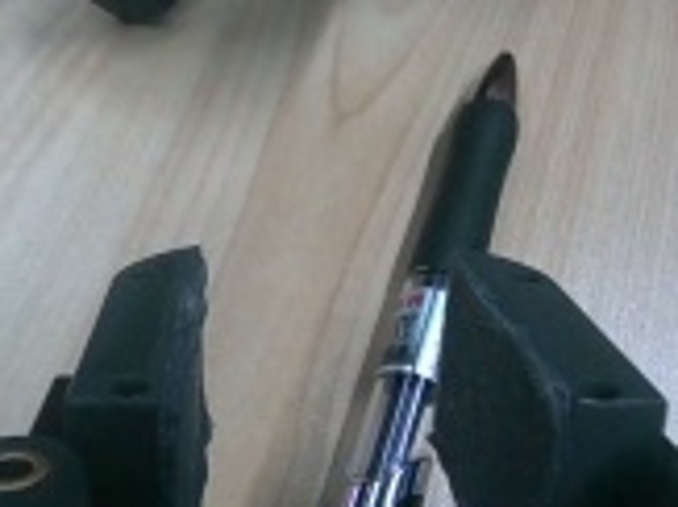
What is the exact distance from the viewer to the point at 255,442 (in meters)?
0.14

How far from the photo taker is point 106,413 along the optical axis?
0.07 m

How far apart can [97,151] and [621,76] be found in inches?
4.09

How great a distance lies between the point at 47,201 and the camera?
152 mm

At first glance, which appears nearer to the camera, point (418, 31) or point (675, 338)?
point (675, 338)

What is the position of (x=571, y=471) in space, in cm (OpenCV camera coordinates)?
(1.9, 1.8, 7.6)

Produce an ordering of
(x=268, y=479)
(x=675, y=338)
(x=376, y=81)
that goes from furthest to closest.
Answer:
(x=376, y=81)
(x=675, y=338)
(x=268, y=479)

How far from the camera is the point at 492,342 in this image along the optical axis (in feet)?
0.30

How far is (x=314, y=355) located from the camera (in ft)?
0.47

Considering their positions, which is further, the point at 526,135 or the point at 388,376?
the point at 526,135

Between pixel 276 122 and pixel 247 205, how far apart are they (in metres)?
0.02

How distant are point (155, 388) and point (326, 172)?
0.09 meters

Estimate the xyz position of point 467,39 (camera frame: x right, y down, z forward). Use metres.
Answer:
(0.025, -0.043, 0.187)

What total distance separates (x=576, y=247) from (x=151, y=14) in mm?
90

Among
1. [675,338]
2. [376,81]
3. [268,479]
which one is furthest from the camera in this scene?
[376,81]

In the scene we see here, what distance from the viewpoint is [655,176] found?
0.571 feet

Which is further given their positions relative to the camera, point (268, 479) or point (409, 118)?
point (409, 118)

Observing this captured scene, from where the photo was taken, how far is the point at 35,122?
16.1cm

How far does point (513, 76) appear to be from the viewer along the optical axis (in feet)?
0.57

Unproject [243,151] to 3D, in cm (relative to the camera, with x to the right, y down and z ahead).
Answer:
(-1.8, -1.8, 16.4)

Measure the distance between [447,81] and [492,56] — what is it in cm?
1.2

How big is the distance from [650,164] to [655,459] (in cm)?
10.9

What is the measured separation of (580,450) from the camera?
76 millimetres
